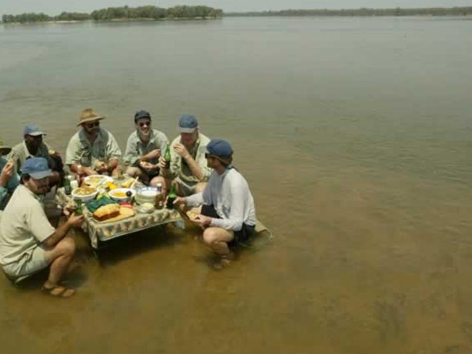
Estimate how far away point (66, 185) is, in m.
6.412
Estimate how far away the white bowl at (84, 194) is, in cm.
575.4
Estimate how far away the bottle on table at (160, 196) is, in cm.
578.5
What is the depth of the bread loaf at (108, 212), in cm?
539.8
